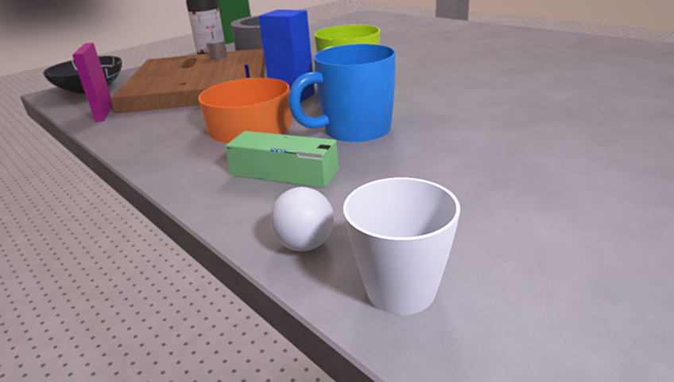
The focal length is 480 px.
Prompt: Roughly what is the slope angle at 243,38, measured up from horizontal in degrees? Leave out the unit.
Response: 90

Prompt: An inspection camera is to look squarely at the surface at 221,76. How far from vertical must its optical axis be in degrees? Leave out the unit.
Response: 0

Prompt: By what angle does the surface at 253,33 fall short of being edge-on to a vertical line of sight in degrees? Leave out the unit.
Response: 0

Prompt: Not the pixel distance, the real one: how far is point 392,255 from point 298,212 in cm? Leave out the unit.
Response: 8

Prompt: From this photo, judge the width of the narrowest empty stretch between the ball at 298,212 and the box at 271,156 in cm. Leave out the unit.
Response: 5

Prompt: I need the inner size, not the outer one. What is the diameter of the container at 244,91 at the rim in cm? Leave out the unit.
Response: 9

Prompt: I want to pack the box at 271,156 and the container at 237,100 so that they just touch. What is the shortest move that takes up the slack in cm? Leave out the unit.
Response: 4

